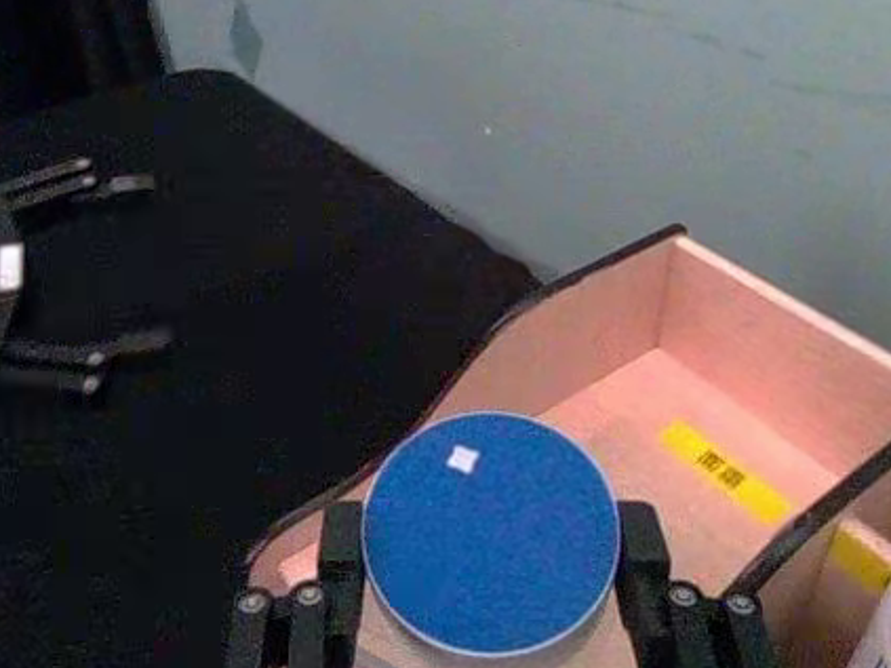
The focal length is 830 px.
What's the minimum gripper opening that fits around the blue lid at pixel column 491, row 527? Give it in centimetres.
4.6 centimetres.
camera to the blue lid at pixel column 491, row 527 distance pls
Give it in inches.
5.9 inches.
